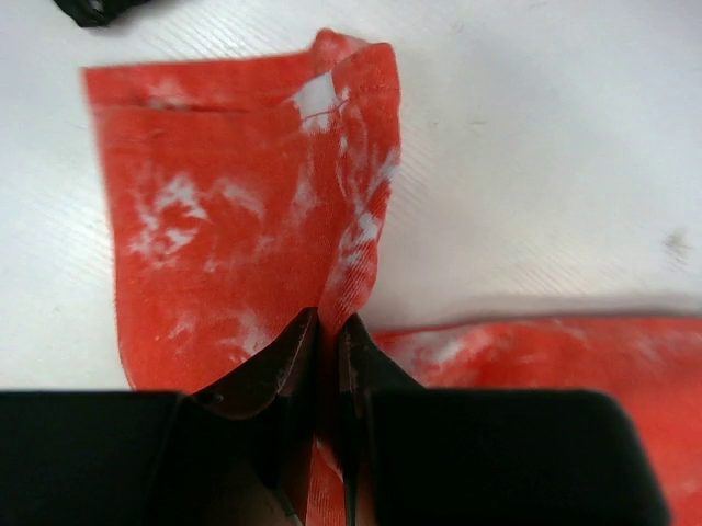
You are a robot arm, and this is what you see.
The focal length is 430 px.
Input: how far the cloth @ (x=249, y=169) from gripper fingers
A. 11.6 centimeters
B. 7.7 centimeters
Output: B.
